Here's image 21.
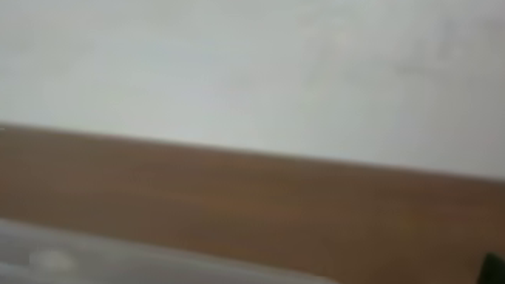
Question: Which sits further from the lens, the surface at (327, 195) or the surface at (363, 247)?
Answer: The surface at (327, 195), by depth.

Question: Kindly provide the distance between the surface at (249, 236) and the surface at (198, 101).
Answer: My estimate is 22.2 cm.

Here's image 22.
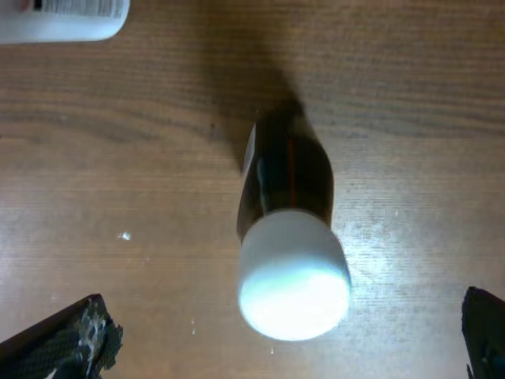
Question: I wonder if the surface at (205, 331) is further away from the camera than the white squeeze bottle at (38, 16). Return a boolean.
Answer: true

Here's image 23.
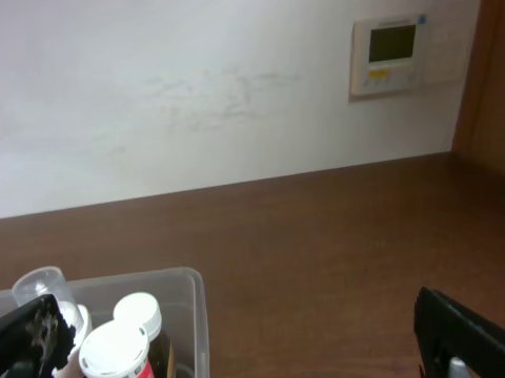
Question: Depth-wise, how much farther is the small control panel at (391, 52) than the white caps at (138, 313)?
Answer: The small control panel at (391, 52) is 39.6 cm farther back.

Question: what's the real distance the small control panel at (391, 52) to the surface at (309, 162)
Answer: About 23.4 cm.

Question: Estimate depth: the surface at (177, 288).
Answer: 27.9 cm.

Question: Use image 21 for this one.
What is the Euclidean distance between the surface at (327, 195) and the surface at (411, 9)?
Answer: Around 22.7 cm, point to point.

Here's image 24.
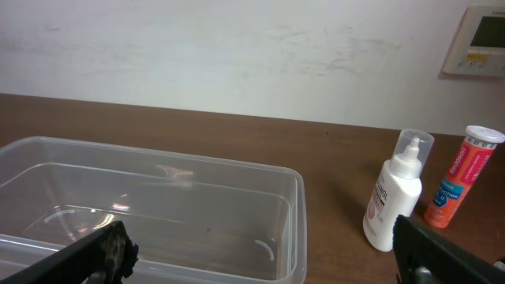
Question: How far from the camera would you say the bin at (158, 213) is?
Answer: It's 32.1 cm away.

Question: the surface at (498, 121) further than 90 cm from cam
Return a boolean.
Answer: false

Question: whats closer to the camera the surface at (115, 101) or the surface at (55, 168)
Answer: The surface at (55, 168), it seems.

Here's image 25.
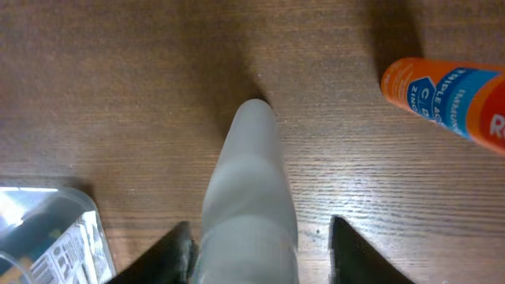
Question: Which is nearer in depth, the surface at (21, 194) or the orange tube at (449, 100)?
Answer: The closer one is the orange tube at (449, 100).

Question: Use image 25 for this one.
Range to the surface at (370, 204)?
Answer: It's about 18.5 cm away.

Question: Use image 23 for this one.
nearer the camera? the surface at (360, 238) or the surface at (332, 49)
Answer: The surface at (360, 238) is closer.

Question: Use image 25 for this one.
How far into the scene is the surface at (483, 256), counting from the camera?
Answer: Approximately 19.9 cm.

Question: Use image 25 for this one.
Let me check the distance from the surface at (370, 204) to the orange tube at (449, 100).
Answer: Straight line: 10.7 cm.

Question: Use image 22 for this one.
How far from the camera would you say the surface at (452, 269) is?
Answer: Looks like 21.8 cm.

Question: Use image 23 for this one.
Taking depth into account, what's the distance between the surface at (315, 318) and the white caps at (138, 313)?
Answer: ~20.7 cm

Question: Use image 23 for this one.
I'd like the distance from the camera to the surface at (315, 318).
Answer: 35.7 cm, roughly.

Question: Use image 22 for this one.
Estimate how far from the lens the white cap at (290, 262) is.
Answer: Around 7.9 cm.

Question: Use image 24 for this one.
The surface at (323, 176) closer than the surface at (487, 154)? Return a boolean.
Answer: false

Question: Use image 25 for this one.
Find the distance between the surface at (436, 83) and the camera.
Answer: Depth: 10.7 cm.

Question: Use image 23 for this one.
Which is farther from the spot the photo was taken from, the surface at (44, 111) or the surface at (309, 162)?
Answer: The more distant is the surface at (309, 162).

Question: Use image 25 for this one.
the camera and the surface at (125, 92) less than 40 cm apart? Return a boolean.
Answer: true

